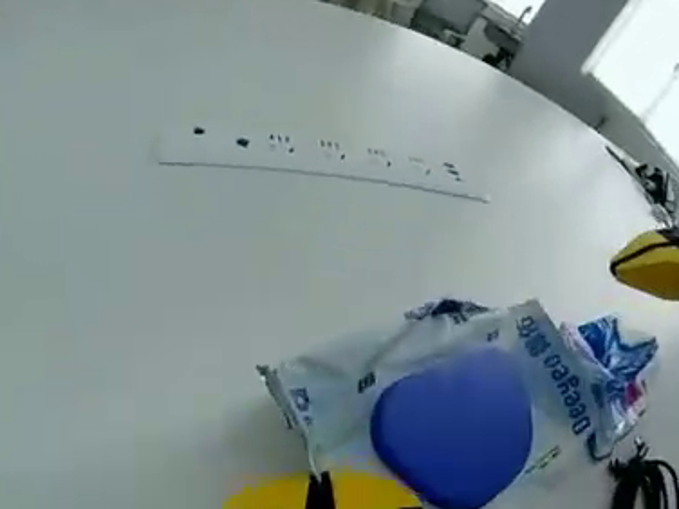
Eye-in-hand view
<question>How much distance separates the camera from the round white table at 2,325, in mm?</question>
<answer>124 millimetres</answer>
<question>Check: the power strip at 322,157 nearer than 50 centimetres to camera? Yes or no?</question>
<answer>yes</answer>
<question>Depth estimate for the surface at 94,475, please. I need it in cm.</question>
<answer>10.7 centimetres</answer>
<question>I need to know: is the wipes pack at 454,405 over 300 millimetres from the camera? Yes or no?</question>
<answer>no</answer>
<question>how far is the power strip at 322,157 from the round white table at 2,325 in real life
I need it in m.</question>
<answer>0.238 metres</answer>
